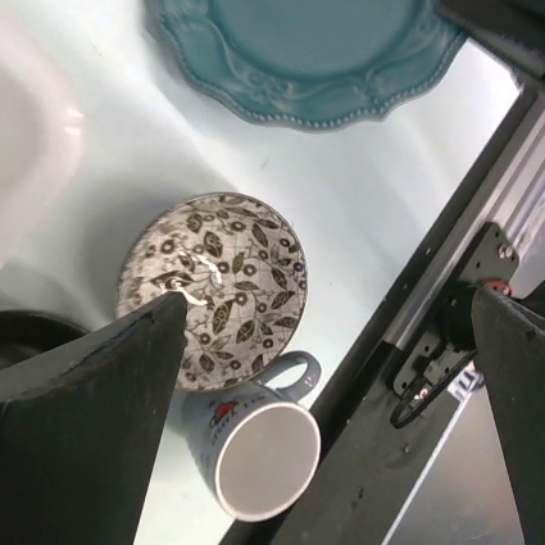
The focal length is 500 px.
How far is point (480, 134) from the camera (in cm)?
49.6
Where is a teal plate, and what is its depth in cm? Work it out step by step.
Pixel: (310, 28)
Edges: (162, 30), (459, 30)
Size in the image = 459 - 162 = 297 px
Physical size ≈ 17.9 cm
Depth = focal length · physical size / size in the image = 500 · 17.9 / 297 = 30.1 cm
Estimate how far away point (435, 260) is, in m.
0.474
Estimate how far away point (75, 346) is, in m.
0.099
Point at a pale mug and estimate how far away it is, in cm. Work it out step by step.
Pixel: (254, 441)
Edges: (244, 383), (294, 500)
Size in the image = √((294 - 244)² + (500 - 383)²) = 127 px
Physical size ≈ 7.5 cm
Depth = focal length · physical size / size in the image = 500 · 7.5 / 127 = 29.5 cm
